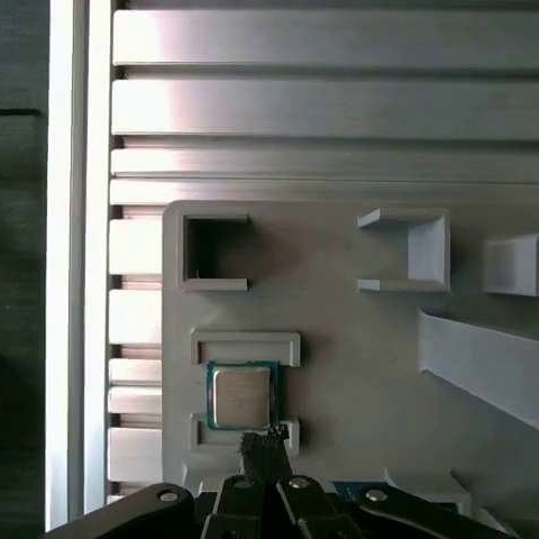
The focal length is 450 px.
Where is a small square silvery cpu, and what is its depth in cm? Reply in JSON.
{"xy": [241, 390], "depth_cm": 23.2}
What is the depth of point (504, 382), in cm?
16.7
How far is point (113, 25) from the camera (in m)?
0.254
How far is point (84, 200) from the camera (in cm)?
25.7
